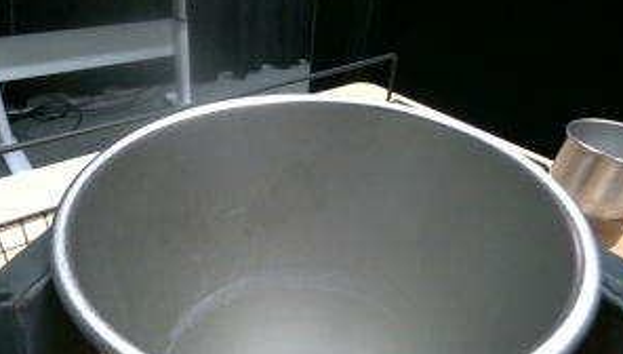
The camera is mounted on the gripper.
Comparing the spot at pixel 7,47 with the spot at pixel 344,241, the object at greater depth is the spot at pixel 7,47.
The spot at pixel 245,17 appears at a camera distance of 2327 millimetres.
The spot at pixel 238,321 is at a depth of 123 millimetres.
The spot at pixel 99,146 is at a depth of 1602 millimetres.
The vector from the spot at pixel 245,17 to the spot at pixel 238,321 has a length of 2379 millimetres.
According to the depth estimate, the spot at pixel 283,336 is 128 millimetres from the camera.
